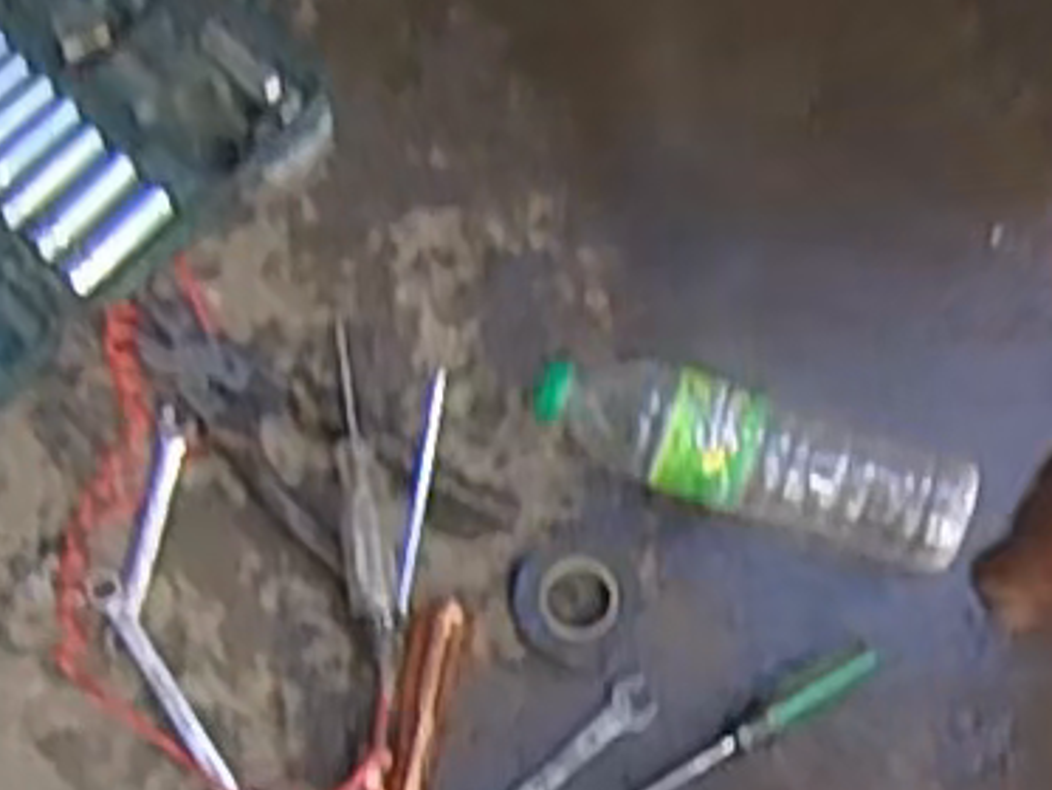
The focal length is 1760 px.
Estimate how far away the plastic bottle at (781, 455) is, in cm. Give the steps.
Opposite edges: (537, 384), (970, 532)
Actual size: about 23.5 cm
Size in pixels = sqrt((970 - 537)^2 + (532 - 384)^2) = 458 px
Depth = focal length * actual size / size in pixels = 1760 * 23.5 / 458 = 90.3 cm
